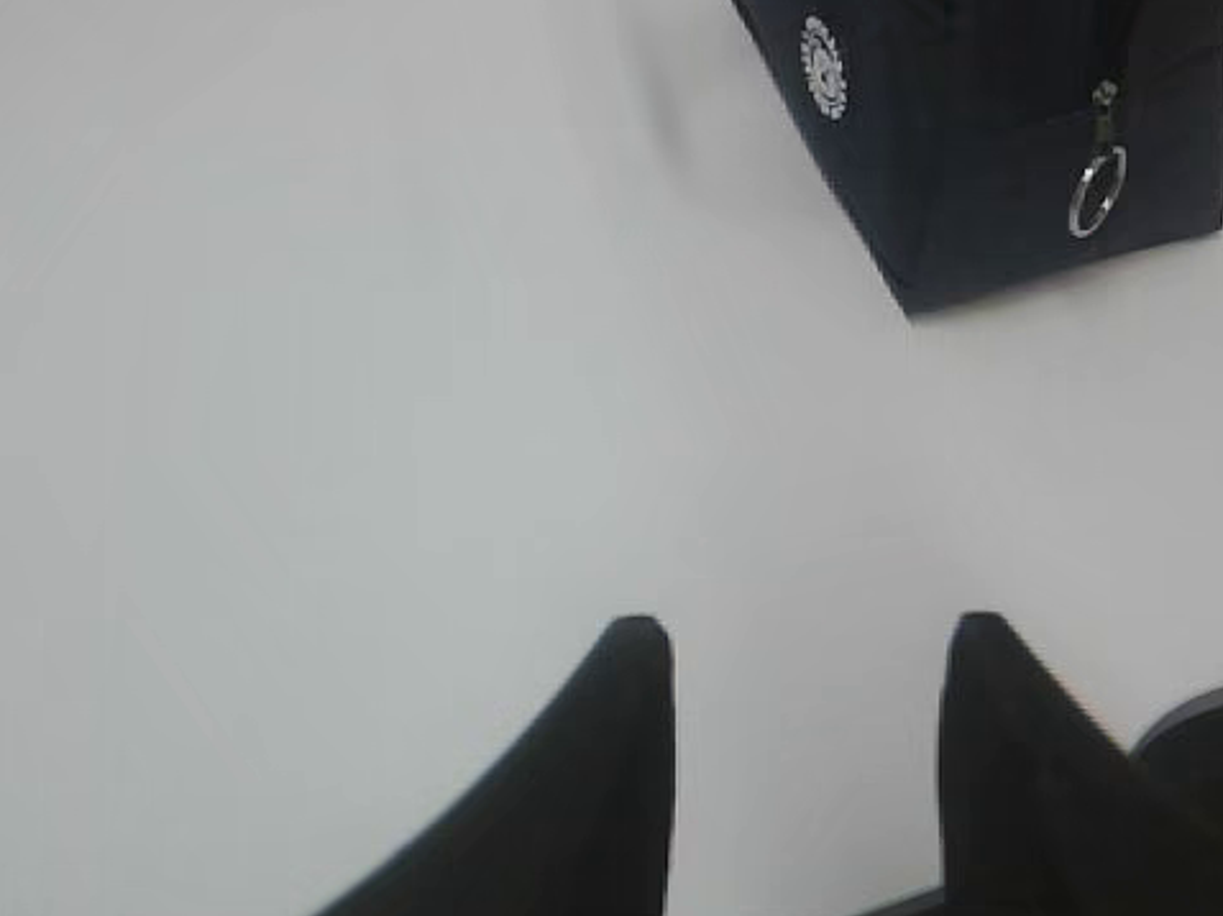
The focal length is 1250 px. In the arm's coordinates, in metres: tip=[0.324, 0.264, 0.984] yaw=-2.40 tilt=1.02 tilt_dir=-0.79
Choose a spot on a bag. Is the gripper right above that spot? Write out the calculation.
Bag: at (986, 31)
Where the gripper would land: below the picture
Offset right in the picture ~ 0.047 m
Offset up in the picture ~ 0.248 m
Picture right, in the arm's axes = (cos(yaw), sin(yaw)) = (cos(-2.40), sin(-2.40)) = (-0.737, -0.675)
Picture up, in the arm's axes = (-sin(yaw), cos(yaw)) = (0.675, -0.737)
Move = offset right * picture right + offset up * picture up = 0.047 * (-0.737, -0.675) + 0.248 * (0.675, -0.737) = (0.133, -0.215) m
Target = tip + move = (0.324, 0.264) + (0.133, -0.215) = (0.457, 0.049) m
Length of the move = sqrt(0.133**2 + (-0.215)**2) = 0.253 m
Lined up (within 0.02 m)? 0.253 >= 0.02, so no
